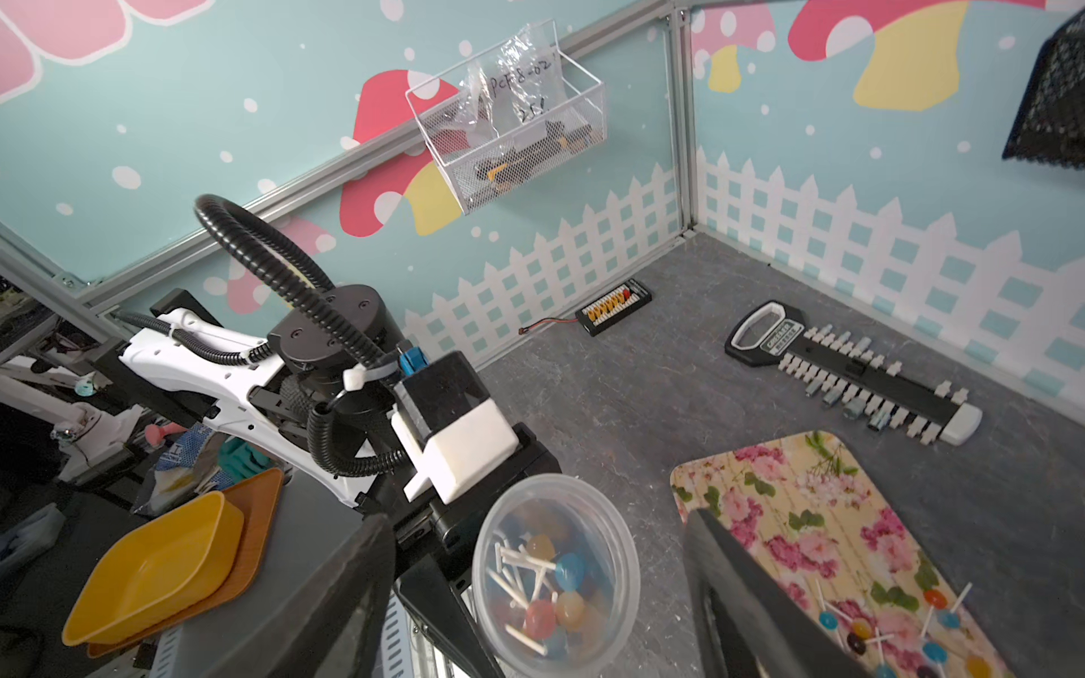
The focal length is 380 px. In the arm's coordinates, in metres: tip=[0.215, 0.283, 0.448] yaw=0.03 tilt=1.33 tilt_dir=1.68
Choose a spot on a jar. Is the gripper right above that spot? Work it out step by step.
Jar: at (555, 573)
Going straight down, the gripper lands at: (581, 607)
Gap right in the image ≈ -0.008 m
Gap up in the image ≈ 0.009 m
Image right, in the arm's axes = (cos(yaw), sin(yaw)) = (cos(0.03), sin(0.03)) = (1.000, 0.030)
Image up, in the arm's axes = (-sin(yaw), cos(yaw)) = (-0.030, 1.000)
Move = gap right × image right + gap up × image up = -0.008 × (1.000, 0.030) + 0.009 × (-0.030, 1.000) = (-0.008, 0.009) m
New position = tip + move = (0.215, 0.283) + (-0.008, 0.009) = (0.207, 0.292) m
Length of the move = √((-0.008)² + 0.009²) = 0.012 m
Lined up (within 0.02 m)? 0.012 < 0.02, so yes
